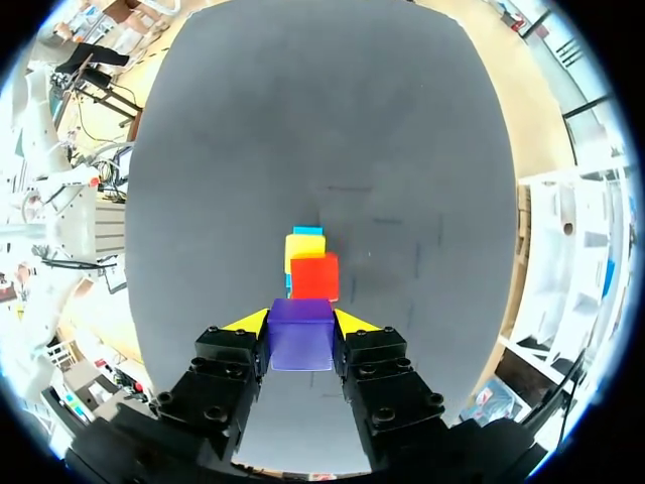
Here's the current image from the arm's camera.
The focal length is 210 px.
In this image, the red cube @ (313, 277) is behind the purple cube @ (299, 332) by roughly 0.048m.
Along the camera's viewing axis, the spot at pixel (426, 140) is 0.238m out.
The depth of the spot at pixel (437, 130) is 0.236m.
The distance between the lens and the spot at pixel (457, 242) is 0.242m.
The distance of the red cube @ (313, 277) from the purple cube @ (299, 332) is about 0.051m.
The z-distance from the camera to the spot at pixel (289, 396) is 0.265m.
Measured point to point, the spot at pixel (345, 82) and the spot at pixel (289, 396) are 0.478m apart.
